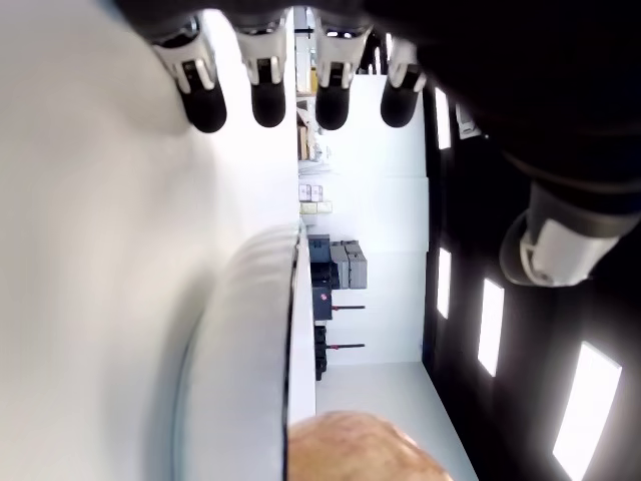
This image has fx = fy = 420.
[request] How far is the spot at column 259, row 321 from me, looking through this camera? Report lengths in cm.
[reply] around 9.9 centimetres
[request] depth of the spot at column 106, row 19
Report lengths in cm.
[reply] around 7.0 centimetres
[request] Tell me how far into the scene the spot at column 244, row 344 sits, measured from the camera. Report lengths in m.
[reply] around 0.094 metres
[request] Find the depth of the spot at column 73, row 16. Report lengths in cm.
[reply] around 5.7 centimetres
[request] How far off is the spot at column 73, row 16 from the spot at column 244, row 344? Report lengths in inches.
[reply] around 3.2 inches
